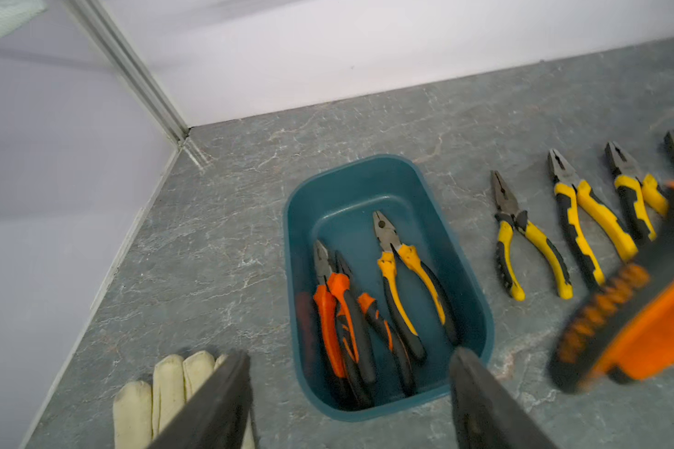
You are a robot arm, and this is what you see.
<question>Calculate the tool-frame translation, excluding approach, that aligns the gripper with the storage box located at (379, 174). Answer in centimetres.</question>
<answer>right 4.8cm / down 7.2cm</answer>
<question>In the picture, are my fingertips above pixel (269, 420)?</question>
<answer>yes</answer>
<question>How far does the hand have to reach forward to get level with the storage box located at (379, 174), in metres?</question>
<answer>approximately 0.302m</answer>
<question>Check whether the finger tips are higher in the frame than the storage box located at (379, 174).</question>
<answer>no</answer>
